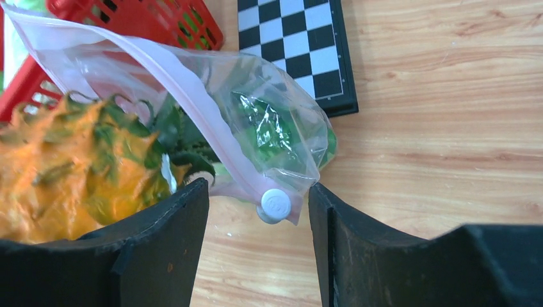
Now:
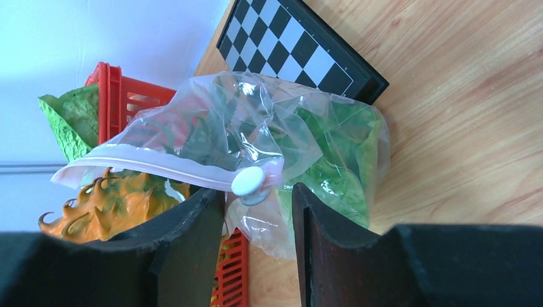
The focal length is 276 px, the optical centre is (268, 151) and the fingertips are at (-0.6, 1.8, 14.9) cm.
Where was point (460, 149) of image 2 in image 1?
[371, 184]
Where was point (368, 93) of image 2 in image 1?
[341, 108]
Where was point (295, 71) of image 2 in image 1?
[301, 49]
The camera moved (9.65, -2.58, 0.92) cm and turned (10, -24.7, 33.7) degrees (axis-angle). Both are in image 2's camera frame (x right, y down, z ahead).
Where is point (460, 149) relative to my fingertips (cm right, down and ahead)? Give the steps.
Match in image 1: (371, 184)
Lens distortion: small
With the camera's turn undone = (371, 184) rotated by (-10, 24.7, -33.7) degrees = (560, 122)
Shift in x = 560 - 460 = 100 px
Pixels from centre = 560 - 268 = 292 px
Depth = (focal length * move right - pixels from centre * move ahead) / shift = (276 * 9.65 - 292 * 0.92) / 100 = (2663.4 - 268.64) / 100 = 2394.76 / 100 = 23.9 cm
Right of the camera ~ 16.9 cm
Down from the camera ~ -0.2 cm
From the fingertips = (right, down, depth) - fingertips = (16.9, -0.2, 23.9) - (-0.6, 1.8, 14.9) = (17.5, -2.0, 9.0) cm
Between the fingers? no
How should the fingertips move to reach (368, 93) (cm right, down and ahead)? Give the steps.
Match in image 1: (341, 108)
Lens distortion: small
With the camera's turn undone = (341, 108) rotated by (-10, 24.7, -33.7) degrees = (450, 73)
Shift in x = 450 - 368 = 82 px
Pixels from centre = 450 - 268 = 182 px
Depth = (focal length * move right - pixels from centre * move ahead) / shift = (276 * 9.65 - 182 * 0.92) / 82 = (2663.4 - 167.44) / 82 = 2495.96 / 82 = 30.4 cm
Right of the camera = (x - centre x) * depth / focal length = (368 - 268) * 30.4 / 276 = 11.0 cm
Down from the camera = (y - centre y) * depth / focal length = (93 - 151) * 30.4 / 276 = -6.4 cm
From the fingertips = (right, down, depth) - fingertips = (11.0, -6.4, 30.4) - (-0.6, 1.8, 14.9) = (11.6, -8.2, 15.5) cm
Between the fingers? no
